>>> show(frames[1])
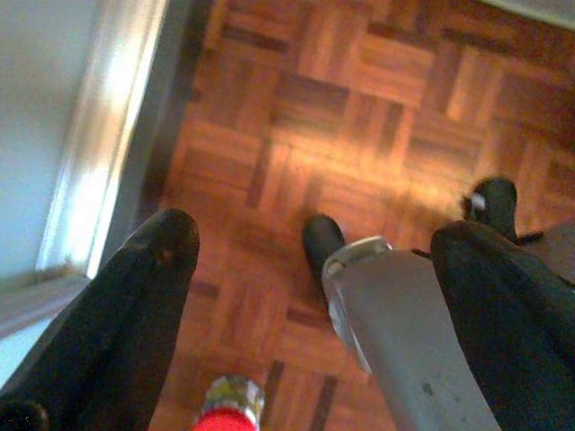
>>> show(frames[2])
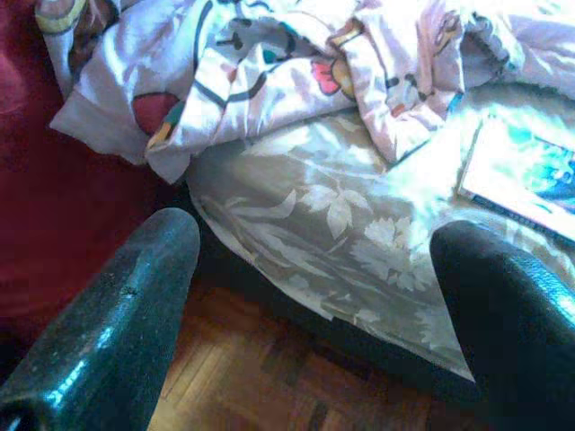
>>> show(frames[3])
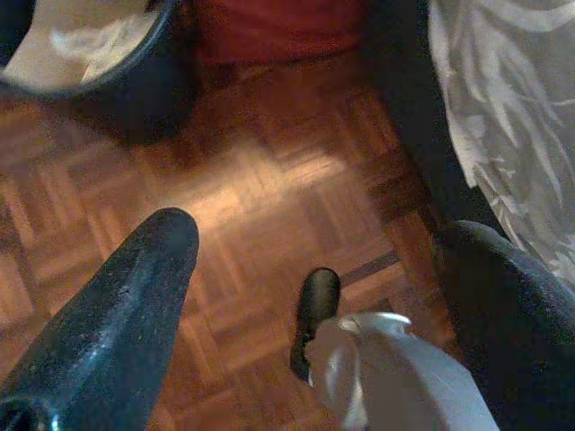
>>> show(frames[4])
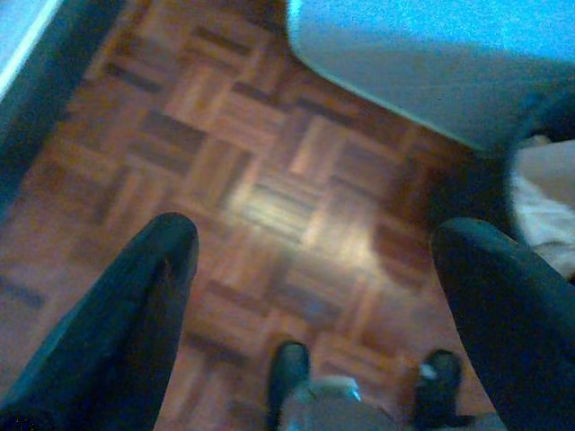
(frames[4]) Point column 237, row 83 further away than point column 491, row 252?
Yep
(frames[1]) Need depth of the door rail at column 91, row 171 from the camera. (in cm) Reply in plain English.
The camera sees the door rail at column 91, row 171 at a depth of 52.7 centimetres.
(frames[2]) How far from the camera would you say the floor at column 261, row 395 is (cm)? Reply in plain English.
From where the picture was taken, the floor at column 261, row 395 is about 68.5 centimetres away.
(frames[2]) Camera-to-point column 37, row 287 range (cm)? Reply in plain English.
The estimated depth of point column 37, row 287 from the camera is 54.3 centimetres.
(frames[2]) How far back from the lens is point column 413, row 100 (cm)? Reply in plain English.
The scene depth at point column 413, row 100 is 47.1 centimetres.
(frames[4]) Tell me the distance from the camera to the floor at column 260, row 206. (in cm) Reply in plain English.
The estimated depth of the floor at column 260, row 206 from the camera is 66.5 centimetres.
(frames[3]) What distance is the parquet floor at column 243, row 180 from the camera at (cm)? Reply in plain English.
The parquet floor at column 243, row 180 is at a depth of 70.3 centimetres.
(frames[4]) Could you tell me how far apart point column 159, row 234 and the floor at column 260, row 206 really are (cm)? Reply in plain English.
A straight line from point column 159, row 234 to the floor at column 260, row 206 would be 58.2 centimetres long.
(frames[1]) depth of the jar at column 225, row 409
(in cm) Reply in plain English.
The jar at column 225, row 409 lies at roughly 53.4 centimetres from the camera.
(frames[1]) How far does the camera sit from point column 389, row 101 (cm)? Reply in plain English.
Point column 389, row 101 appears at a camera distance of 63.2 centimetres.
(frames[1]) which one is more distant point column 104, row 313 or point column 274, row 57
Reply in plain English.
In terms of distance to the camera, between point column 104, row 313 and point column 274, row 57 the larger belongs to point column 274, row 57.
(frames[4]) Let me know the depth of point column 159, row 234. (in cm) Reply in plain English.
Measured from the camera, point column 159, row 234 is 8.4 centimetres away.
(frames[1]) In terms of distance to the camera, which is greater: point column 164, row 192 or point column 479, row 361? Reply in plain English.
When point column 164, row 192 and point column 479, row 361 are compared by camera distance, the farther is point column 164, row 192.
